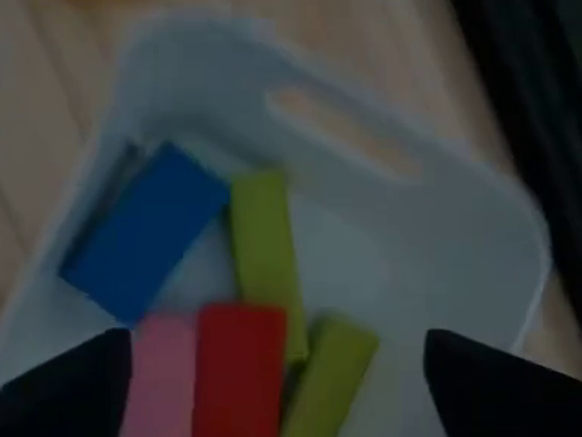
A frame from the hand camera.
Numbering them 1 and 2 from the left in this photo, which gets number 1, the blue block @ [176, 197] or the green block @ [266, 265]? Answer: The blue block
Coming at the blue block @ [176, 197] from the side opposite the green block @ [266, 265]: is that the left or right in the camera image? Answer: Left
